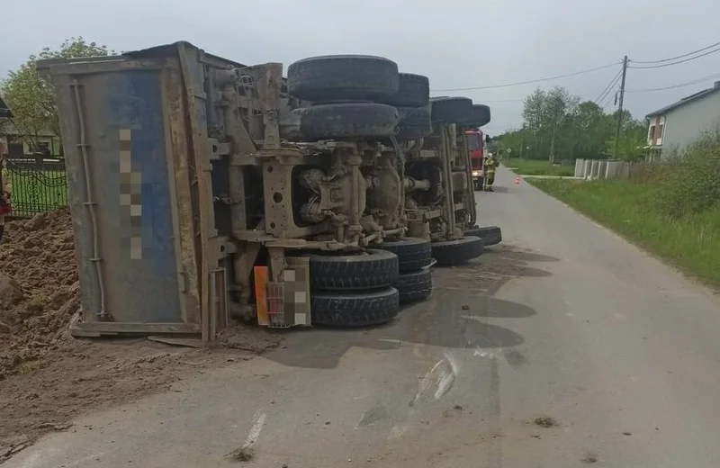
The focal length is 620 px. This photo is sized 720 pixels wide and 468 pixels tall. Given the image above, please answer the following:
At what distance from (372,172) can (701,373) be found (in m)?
3.71

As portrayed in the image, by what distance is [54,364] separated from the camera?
4805 mm

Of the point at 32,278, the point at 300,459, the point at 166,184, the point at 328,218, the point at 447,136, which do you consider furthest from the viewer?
the point at 447,136

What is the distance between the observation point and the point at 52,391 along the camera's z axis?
423 centimetres

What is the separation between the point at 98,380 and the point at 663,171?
20383mm

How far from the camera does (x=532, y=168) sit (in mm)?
65500

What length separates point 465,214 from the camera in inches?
428

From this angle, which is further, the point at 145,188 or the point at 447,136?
the point at 447,136

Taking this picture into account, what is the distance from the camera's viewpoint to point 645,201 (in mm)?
18312

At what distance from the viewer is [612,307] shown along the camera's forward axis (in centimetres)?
691

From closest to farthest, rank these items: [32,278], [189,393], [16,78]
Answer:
[189,393], [32,278], [16,78]

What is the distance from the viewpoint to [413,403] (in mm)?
4117

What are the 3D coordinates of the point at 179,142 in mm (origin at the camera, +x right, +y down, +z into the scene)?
(-1457, -737, 4988)

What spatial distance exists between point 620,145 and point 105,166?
5681 centimetres

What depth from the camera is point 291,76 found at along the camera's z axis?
5.98m

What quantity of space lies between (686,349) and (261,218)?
13.2 ft

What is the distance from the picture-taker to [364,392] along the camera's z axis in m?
4.29

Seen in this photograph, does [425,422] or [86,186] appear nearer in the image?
[425,422]

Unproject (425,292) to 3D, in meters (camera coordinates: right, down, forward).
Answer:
(0.73, 0.66, 6.90)

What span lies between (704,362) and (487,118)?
6767 mm

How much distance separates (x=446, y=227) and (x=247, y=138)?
4550 mm

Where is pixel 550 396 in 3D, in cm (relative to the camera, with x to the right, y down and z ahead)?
(131, 112, 425)
